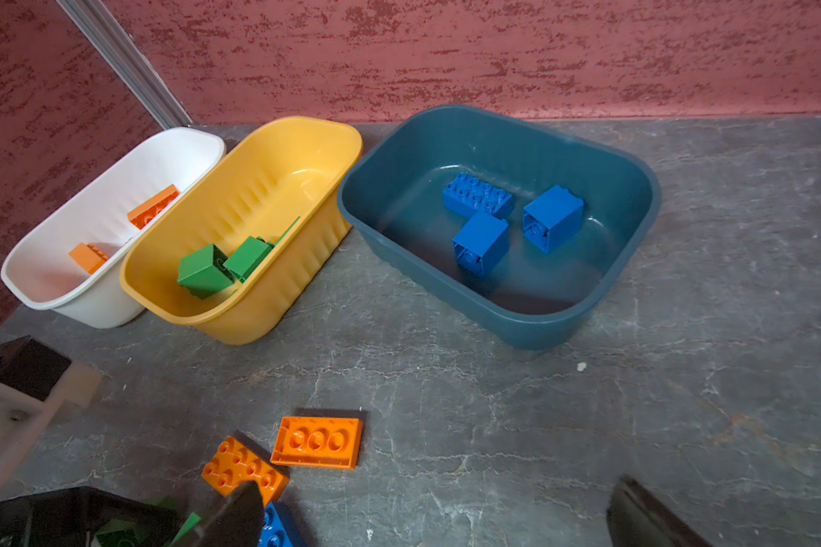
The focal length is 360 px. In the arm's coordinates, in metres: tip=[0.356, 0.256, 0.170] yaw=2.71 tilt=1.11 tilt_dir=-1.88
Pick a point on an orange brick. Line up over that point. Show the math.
Orange brick: pixel (315, 442)
Where the gripper would land: (488, 542)
Gap right in the picture ≈ -0.122 m
Gap up in the picture ≈ 0.061 m
Picture right, in the arm's axes = (cos(yaw), sin(yaw)) = (cos(2.71), sin(2.71)) = (-0.908, 0.418)
Picture up, in the arm's axes = (-sin(yaw), cos(yaw)) = (-0.418, -0.908)
Move = gap right × picture right + gap up × picture up = -0.122 × (-0.908, 0.418) + 0.061 × (-0.418, -0.908) = (0.085, -0.106) m
Goal = tip + move = (0.356, 0.256) + (0.085, -0.106) = (0.441, 0.150) m
Distance to move = √(0.085² + (-0.106)²) = 0.136 m
Lined up already (within 0.02 m)? 0.136 ≥ 0.02, so no
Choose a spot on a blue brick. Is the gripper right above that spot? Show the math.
Blue brick: pixel (480, 240)
Where the gripper would land: (488, 542)
Gap right in the picture ≈ 0.017 m, after correcting for the viewing angle (in raw pixels, the point is left of the landing spot)
Gap up in the picture ≈ 0.197 m
Picture right, in the arm's axes = (cos(yaw), sin(yaw)) = (cos(2.71), sin(2.71)) = (-0.908, 0.418)
Picture up, in the arm's axes = (-sin(yaw), cos(yaw)) = (-0.418, -0.908)
Move = gap right × picture right + gap up × picture up = 0.017 × (-0.908, 0.418) + 0.197 × (-0.418, -0.908) = (-0.098, -0.172) m
Goal = tip + move = (0.356, 0.256) + (-0.098, -0.172) = (0.258, 0.084) m
Distance to move = √((-0.098)² + (-0.172)²) = 0.198 m
Lined up (within 0.02 m)? 0.198 ≥ 0.02, so no
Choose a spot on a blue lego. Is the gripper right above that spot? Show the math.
Blue lego: pixel (550, 220)
Where the gripper would land: (488, 542)
Gap right in the picture ≈ 0.076 m
Gap up in the picture ≈ 0.207 m
Picture right, in the arm's axes = (cos(yaw), sin(yaw)) = (cos(2.71), sin(2.71)) = (-0.908, 0.418)
Picture up, in the arm's axes = (-sin(yaw), cos(yaw)) = (-0.418, -0.908)
Move = gap right × picture right + gap up × picture up = 0.076 × (-0.908, 0.418) + 0.207 × (-0.418, -0.908) = (-0.156, -0.156) m
Goal = tip + move = (0.356, 0.256) + (-0.156, -0.156) = (0.200, 0.100) m
Distance to move = √((-0.156)² + (-0.156)²) = 0.221 m
Lined up (within 0.02 m)? 0.221 ≥ 0.02, so no
